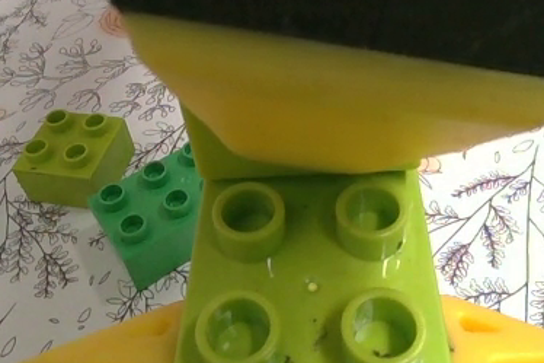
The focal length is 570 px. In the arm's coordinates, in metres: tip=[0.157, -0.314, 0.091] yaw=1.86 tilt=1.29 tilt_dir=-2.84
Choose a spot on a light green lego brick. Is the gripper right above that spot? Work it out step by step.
Light green lego brick: at (304, 353)
Spot straight below the gripper: (312, 328)
Gap right in the picture ≈ 0.001 m
Gap up in the picture ≈ -0.017 m
Picture right, in the arm's axes = (cos(yaw), sin(yaw)) = (cos(1.86), sin(1.86)) = (-0.285, 0.958)
Picture up, in the arm's axes = (-sin(yaw), cos(yaw)) = (-0.958, -0.285)
Move = gap right × picture right + gap up × picture up = 0.001 × (-0.285, 0.958) + (-0.017) × (-0.958, -0.285) = (0.016, 0.006) m
New position = tip + move = (0.157, -0.314) + (0.016, 0.006) = (0.173, -0.308) m
Length of the move = √(0.016² + 0.006²) = 0.017 m
Lined up (within 0.02 m)? 0.017 < 0.02, so yes
